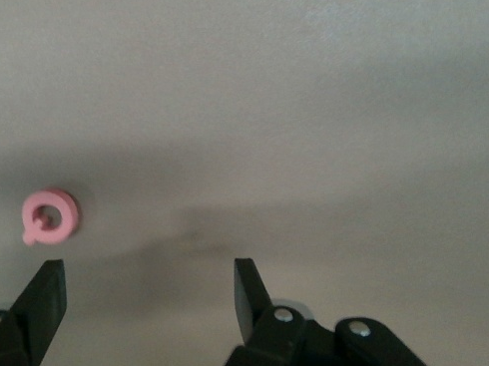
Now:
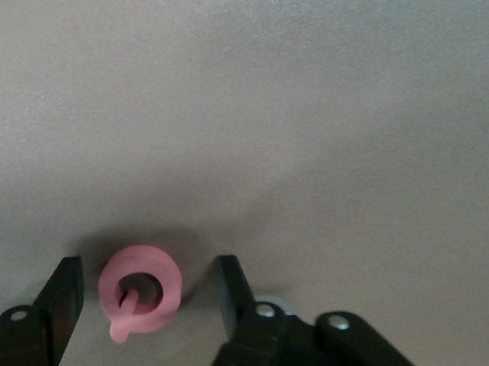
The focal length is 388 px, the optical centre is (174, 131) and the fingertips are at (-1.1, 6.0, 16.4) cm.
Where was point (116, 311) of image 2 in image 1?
[30, 225]
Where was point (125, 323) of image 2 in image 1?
[34, 234]
